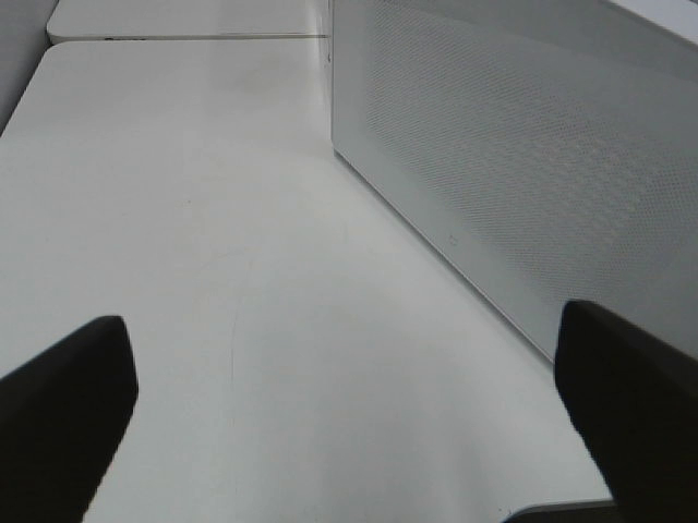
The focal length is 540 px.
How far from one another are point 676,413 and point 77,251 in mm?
468

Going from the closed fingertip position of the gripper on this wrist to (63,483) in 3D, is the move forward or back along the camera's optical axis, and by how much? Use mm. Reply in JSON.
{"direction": "back", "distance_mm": 28}

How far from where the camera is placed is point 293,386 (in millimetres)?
384

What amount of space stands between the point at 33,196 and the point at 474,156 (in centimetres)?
39.9

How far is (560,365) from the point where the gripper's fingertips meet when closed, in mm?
48

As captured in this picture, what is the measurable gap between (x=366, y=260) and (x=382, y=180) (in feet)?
0.26

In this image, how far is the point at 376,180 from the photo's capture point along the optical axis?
496 mm

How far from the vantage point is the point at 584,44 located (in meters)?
0.26

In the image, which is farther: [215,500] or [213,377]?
[213,377]

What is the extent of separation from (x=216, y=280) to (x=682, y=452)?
1.289 ft

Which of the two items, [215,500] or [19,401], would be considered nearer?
[19,401]

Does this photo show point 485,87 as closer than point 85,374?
No

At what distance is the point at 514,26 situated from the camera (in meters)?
0.29

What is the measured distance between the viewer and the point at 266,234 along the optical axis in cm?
47.7

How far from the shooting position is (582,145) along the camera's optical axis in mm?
287

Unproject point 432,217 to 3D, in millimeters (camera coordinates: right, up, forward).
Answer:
(71, 17, 444)

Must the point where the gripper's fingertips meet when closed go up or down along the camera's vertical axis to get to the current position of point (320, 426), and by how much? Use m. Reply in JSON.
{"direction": "down", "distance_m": 0.096}

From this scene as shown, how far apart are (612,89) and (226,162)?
1.222 feet

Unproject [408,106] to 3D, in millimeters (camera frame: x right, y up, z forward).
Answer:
(46, 99, 405)

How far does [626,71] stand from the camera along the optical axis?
0.819ft

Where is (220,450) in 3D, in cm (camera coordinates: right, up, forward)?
(-8.2, -13.9, 35.3)

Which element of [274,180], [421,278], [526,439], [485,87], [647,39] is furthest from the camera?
[274,180]

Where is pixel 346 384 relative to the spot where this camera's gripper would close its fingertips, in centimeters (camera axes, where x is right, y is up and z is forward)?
(0.0, -7.3, 26.5)

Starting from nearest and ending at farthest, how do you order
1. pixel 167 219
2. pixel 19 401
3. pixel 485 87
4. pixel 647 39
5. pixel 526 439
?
pixel 19 401 < pixel 647 39 < pixel 485 87 < pixel 526 439 < pixel 167 219

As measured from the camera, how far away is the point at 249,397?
0.38m

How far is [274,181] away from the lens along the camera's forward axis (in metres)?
0.52

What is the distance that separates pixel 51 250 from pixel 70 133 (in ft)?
0.53
